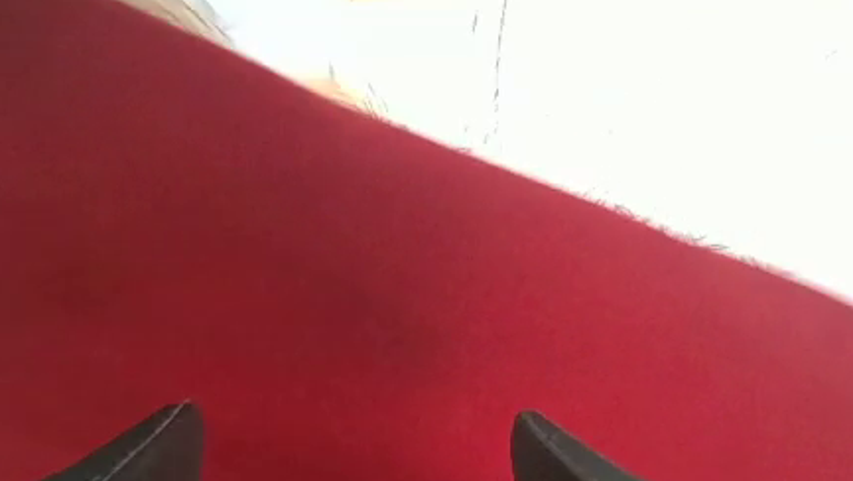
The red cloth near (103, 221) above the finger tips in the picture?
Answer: yes
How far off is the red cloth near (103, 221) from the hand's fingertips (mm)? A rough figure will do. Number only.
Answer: 66
